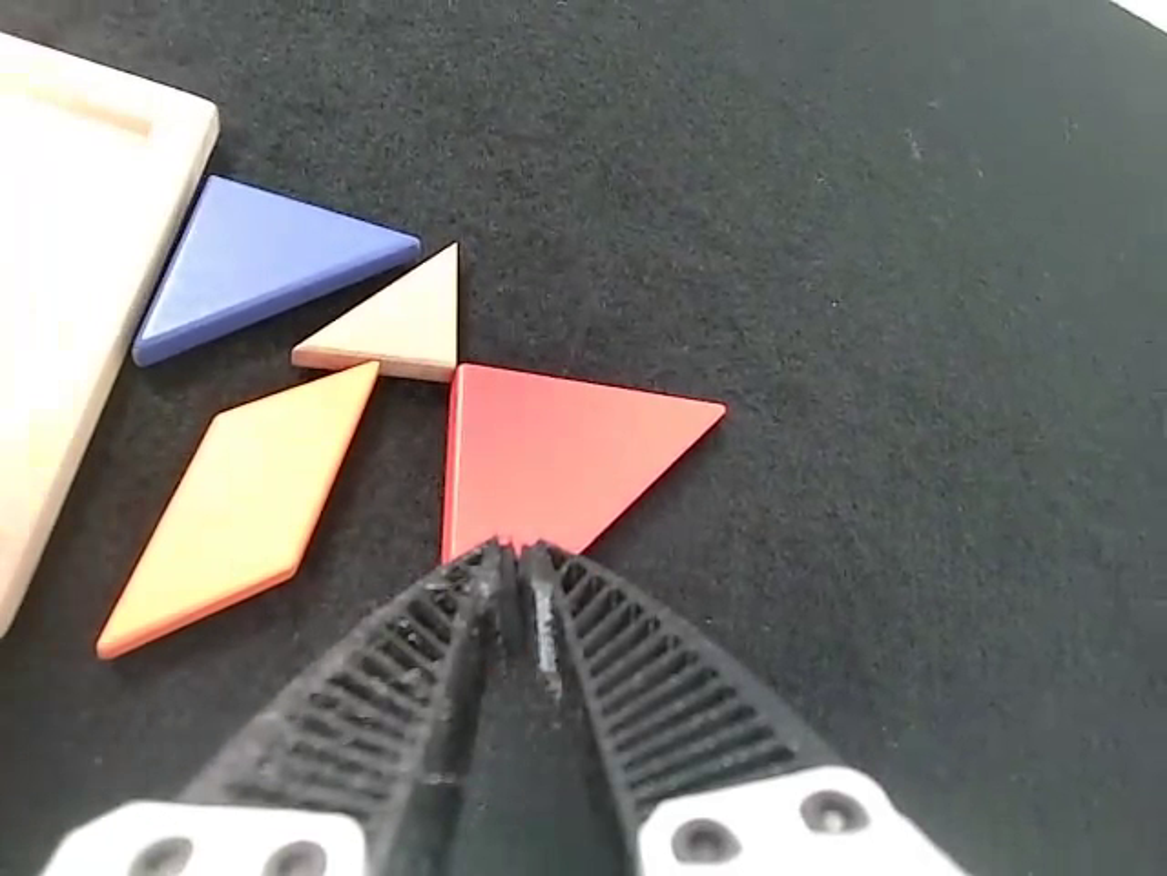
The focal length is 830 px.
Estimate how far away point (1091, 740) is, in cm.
20.5
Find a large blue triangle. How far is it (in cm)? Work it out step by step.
Position in the image: (258, 265)
Endpoints: (228, 178), (281, 312)
Span in the image = √((281 − 228)² + (312 − 178)²) = 144 px
Actual span ≈ 3.2 cm
Distance = focal length × actual span / span in the image = 830 × 3.2 / 144 = 18.4 cm
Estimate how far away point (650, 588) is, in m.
0.18
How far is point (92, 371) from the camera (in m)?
0.16
